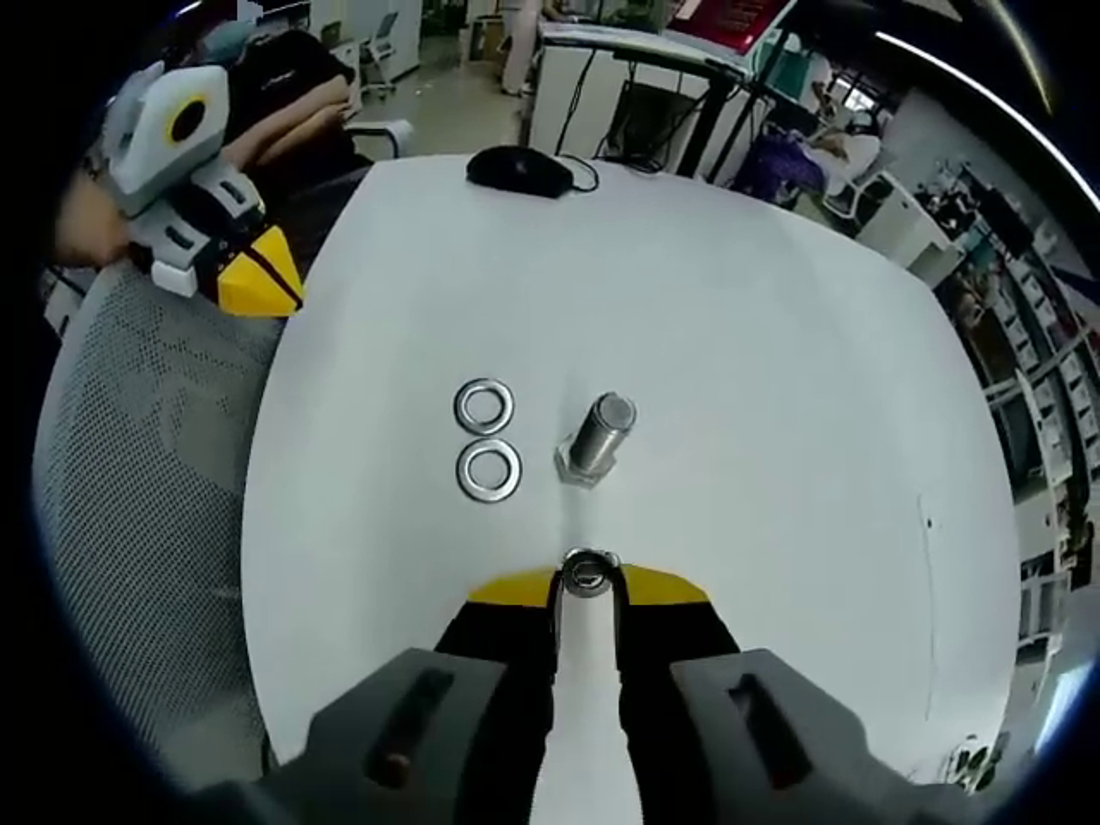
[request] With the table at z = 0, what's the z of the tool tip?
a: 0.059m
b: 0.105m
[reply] a: 0.059m
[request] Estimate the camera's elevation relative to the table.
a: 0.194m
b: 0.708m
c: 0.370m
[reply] a: 0.194m
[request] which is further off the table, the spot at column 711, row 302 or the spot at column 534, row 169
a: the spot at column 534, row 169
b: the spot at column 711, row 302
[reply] a: the spot at column 534, row 169
